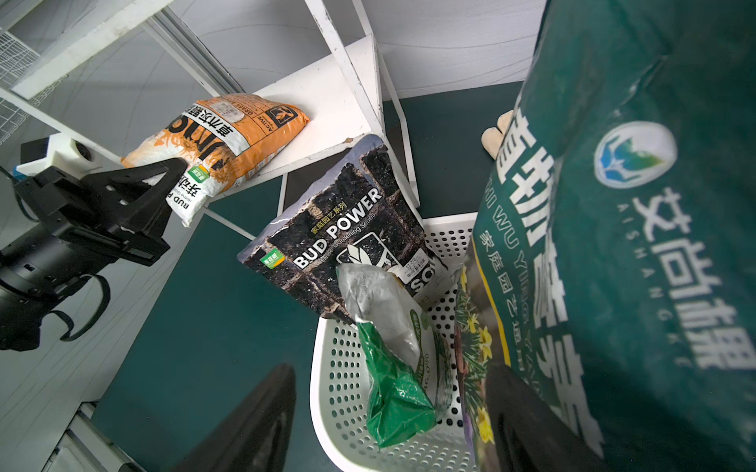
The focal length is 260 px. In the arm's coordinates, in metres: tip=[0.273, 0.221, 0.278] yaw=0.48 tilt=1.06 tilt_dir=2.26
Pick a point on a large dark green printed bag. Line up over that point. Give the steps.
Large dark green printed bag: pixel (636, 82)
Going straight down, the gripper lands at: (457, 398)
Offset right in the image ≈ 0.085 m
Offset up in the image ≈ 0.062 m
Image right, in the arm's axes = (cos(yaw), sin(yaw)) = (cos(0.48), sin(0.48)) = (0.887, 0.462)
Image up, in the arm's axes = (-sin(yaw), cos(yaw)) = (-0.462, 0.887)
Move = offset right × image right + offset up × image up = 0.085 × (0.887, 0.462) + 0.062 × (-0.462, 0.887) = (0.047, 0.094) m
New position = tip + move = (0.273, 0.221) + (0.047, 0.094) = (0.320, 0.315) m
Distance to move = √(0.047² + 0.094²) = 0.105 m
Lined up already (within 0.02 m)? 0.105 ≥ 0.02, so no
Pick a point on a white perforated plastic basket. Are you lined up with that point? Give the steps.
White perforated plastic basket: pixel (434, 451)
Going straight down, the gripper lands at: (457, 398)
Offset right in the image ≈ -0.036 m
Offset up in the image ≈ -0.042 m
Image right, in the arm's axes = (cos(yaw), sin(yaw)) = (cos(0.48), sin(0.48)) = (0.887, 0.462)
Image up, in the arm's axes = (-sin(yaw), cos(yaw)) = (-0.462, 0.887)
Move = offset right × image right + offset up × image up = -0.036 × (0.887, 0.462) + (-0.042) × (-0.462, 0.887) = (-0.013, -0.054) m
New position = tip + move = (0.273, 0.221) + (-0.013, -0.054) = (0.260, 0.167) m
Distance to move = √((-0.013)² + (-0.054)²) = 0.056 m
Lined up (within 0.02 m)? 0.056 ≥ 0.02, so no
